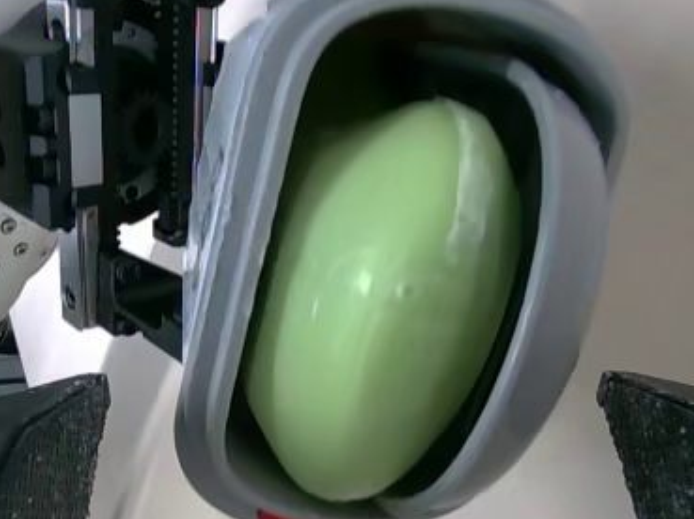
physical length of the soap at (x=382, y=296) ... 46 millimetres
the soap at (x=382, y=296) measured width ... 25 millimetres
